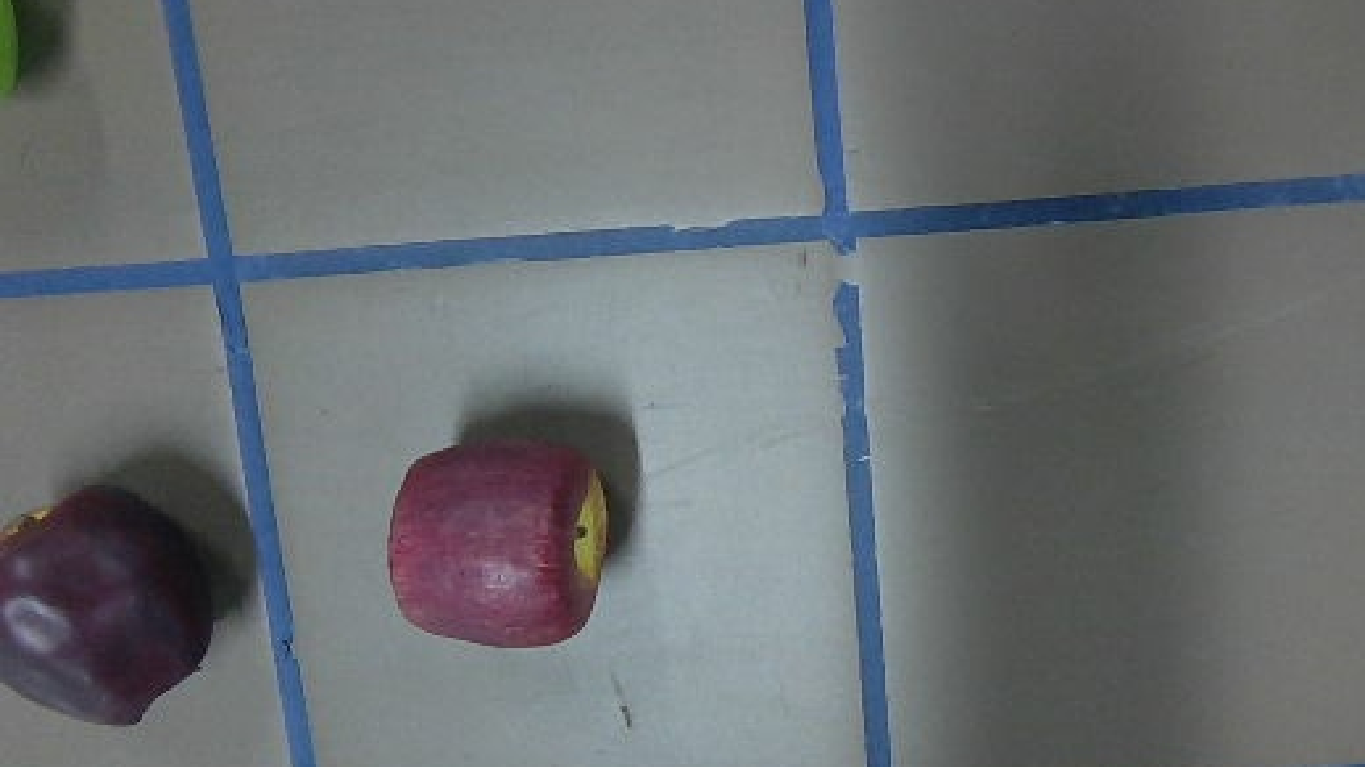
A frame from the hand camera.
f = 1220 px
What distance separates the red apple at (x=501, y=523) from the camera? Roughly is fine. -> 17 inches
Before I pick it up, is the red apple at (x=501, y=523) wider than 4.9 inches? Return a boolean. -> false
